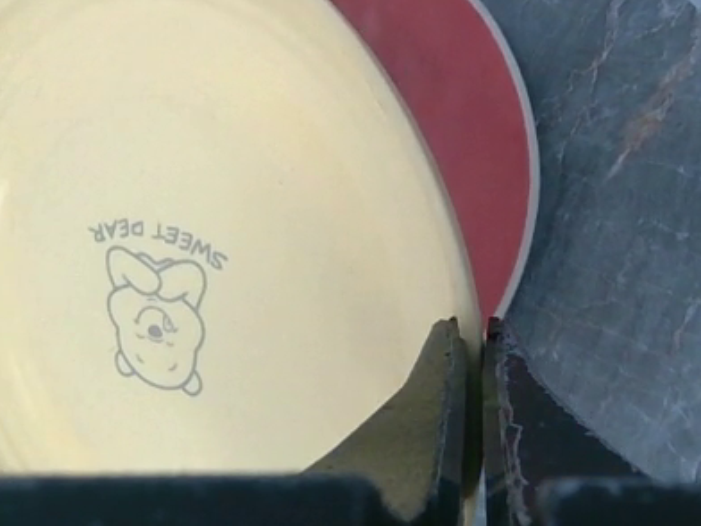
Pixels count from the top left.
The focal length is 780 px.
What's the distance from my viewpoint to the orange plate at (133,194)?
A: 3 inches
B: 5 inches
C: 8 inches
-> C: 8 inches
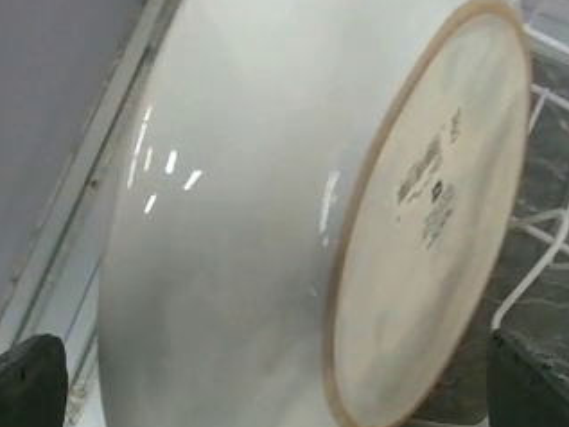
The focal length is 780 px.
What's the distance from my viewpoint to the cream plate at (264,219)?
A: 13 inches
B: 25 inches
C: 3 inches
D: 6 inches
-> D: 6 inches
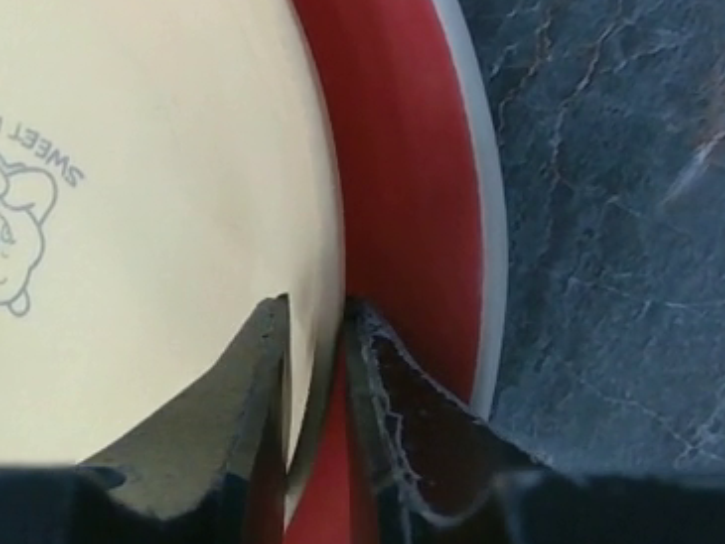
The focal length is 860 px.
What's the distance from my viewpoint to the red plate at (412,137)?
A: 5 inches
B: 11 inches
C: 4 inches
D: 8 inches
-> A: 5 inches
